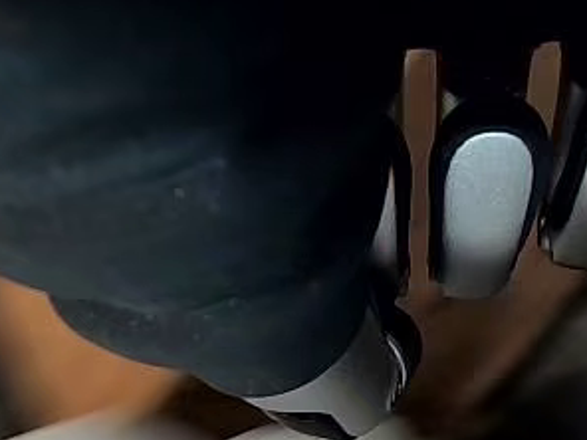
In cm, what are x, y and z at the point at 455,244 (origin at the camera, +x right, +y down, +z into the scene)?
(2.5, 0.4, 9.0)

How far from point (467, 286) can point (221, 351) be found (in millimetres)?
49

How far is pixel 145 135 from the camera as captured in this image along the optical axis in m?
0.053

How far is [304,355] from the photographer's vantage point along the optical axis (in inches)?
2.95

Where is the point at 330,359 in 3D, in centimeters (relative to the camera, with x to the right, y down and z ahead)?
(0.5, 1.9, 7.9)

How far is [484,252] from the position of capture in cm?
9.1

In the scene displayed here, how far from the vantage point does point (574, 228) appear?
9.1 cm

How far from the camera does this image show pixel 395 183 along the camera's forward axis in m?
0.077

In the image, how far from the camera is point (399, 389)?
0.099m

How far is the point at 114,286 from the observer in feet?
0.217

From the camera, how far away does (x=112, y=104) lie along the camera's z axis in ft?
0.169

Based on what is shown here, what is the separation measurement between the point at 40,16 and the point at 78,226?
2.1cm

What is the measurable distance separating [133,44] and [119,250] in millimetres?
22

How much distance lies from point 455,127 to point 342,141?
0.020 m

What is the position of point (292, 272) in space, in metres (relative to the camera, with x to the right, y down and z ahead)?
(0.000, 0.006, 0.067)

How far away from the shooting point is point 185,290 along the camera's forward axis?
65 millimetres

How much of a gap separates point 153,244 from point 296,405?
0.036 metres
